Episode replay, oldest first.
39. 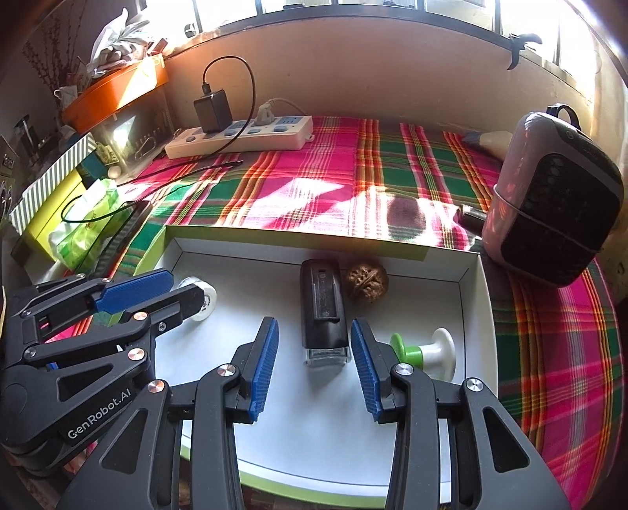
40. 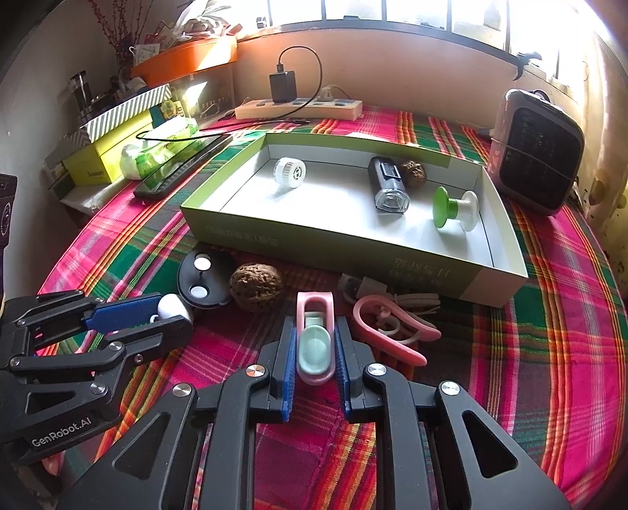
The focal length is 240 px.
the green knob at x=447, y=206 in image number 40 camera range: 15.4cm
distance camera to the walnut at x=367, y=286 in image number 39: 14.0cm
